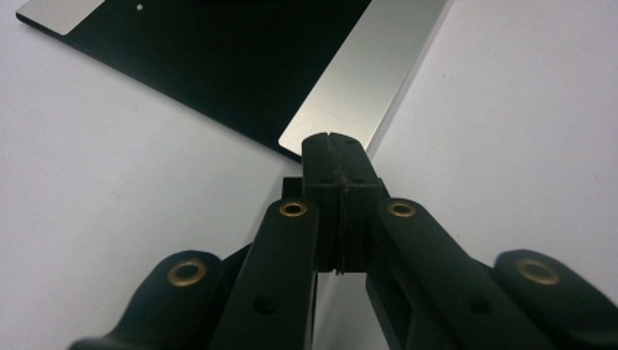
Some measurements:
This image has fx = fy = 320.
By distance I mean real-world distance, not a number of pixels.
(1) how far is it pixel (254, 124) to pixel (162, 150)
A rough figure will do.
Solution: 4 cm
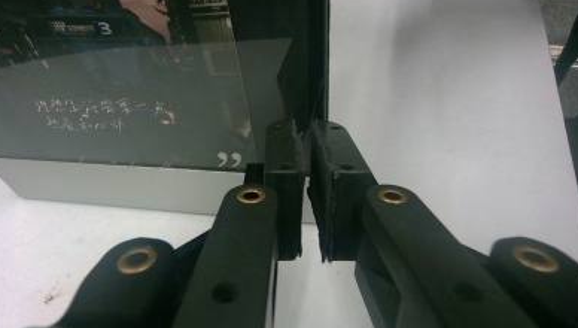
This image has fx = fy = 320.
(2) how far is it the dark printed page at (116, 109) to pixel (453, 9)
A rough figure will do.
Solution: 22 cm
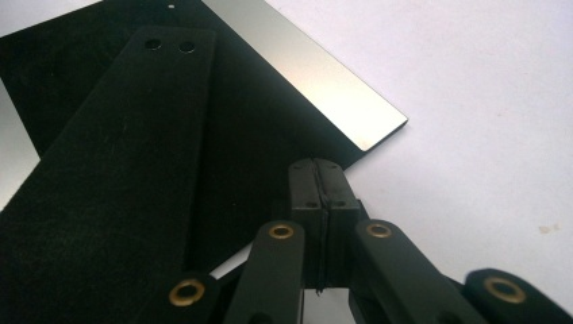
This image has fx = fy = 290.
(3) how far is it the long black bar at (115, 168) to pixel (325, 77)
A rough figure will do.
Solution: 10 cm
